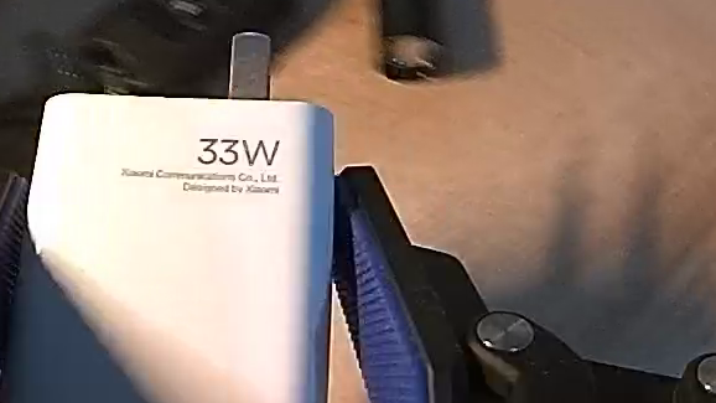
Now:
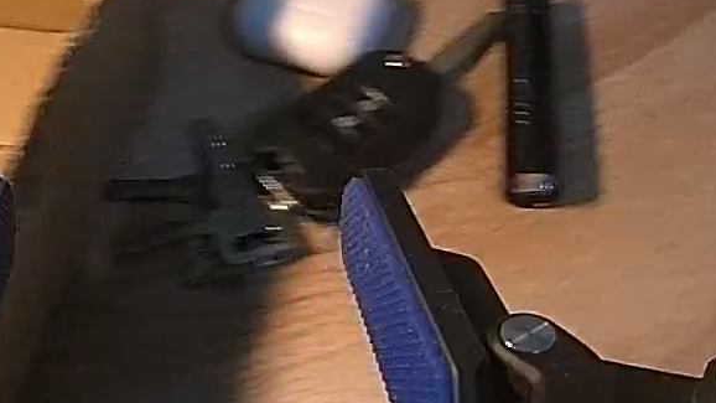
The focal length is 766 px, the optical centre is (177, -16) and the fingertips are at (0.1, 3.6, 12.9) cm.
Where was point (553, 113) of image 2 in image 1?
out of view
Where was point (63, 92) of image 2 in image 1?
out of view
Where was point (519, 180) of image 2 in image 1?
[394, 51]
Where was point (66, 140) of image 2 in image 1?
out of view
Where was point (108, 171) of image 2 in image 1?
out of view
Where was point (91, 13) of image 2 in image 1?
out of view
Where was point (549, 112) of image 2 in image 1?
out of view
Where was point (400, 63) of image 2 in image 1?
out of view
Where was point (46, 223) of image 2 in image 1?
out of view
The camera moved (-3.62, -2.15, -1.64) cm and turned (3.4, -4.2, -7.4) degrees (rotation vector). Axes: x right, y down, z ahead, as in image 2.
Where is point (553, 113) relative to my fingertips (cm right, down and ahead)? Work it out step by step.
Match in image 1: out of view, so can't triangulate
Depth ≈ 22.2 cm
Right of the camera ≈ 12.1 cm
Down from the camera ≈ 4.1 cm
Offset = (right, down, depth) - fingertips = (12.1, 4.1, 22.2) - (0.1, 3.6, 12.9) = (12.0, 0.5, 9.3) cm
Would closing now pinch that exact spot? no
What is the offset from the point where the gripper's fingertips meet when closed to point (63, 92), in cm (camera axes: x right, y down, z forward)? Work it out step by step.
Match in image 1: out of view, so can't triangulate
Depth ≈ 19.1 cm
Right of the camera = (x - centre x) × depth / focal length = (63 - 177) × 19.1 / 766 = -2.8 cm
Down from the camera = (y - centre y) × depth / focal length = (92 - (-16)) × 19.1 / 766 = 2.7 cm
Offset = (right, down, depth) - fingertips = (-2.8, 2.7, 19.1) - (0.1, 3.6, 12.9) = (-2.9, -0.9, 6.2) cm
Would closing now pinch that exact spot? no
